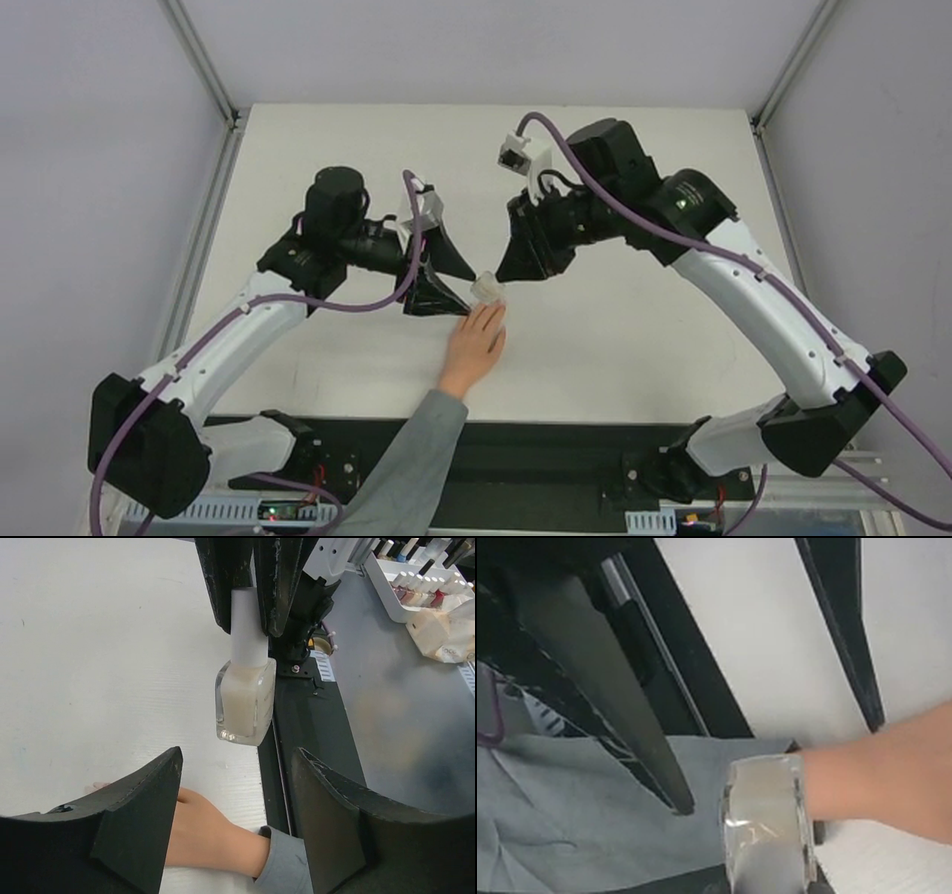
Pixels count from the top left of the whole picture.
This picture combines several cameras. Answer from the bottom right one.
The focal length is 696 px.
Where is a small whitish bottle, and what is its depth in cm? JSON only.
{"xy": [771, 829], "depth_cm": 16.1}
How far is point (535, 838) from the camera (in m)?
0.510
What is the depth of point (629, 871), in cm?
50.1
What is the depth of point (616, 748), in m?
0.188
